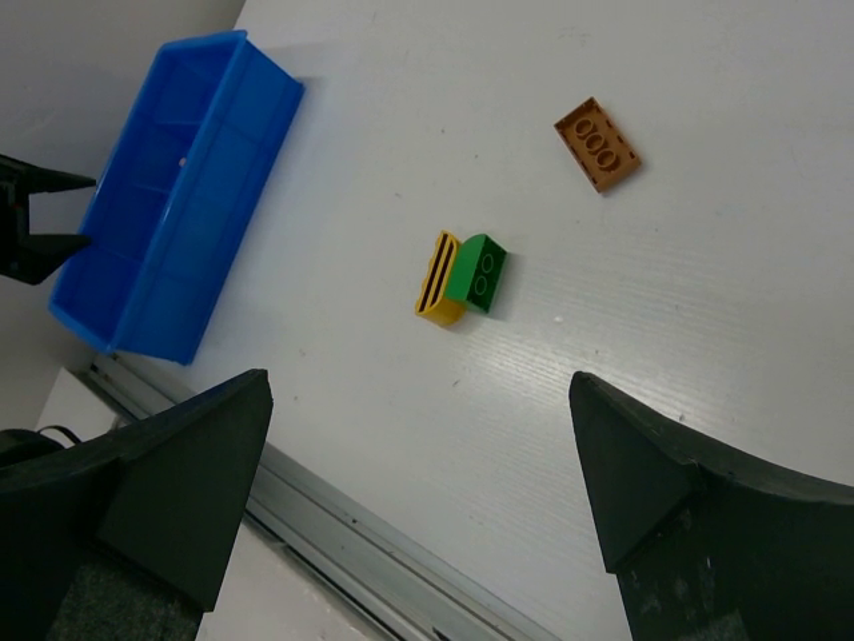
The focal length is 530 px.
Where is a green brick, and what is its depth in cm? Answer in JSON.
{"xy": [478, 263], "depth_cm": 34.6}
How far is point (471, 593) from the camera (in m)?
0.32
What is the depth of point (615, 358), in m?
0.31
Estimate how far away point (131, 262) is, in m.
0.65
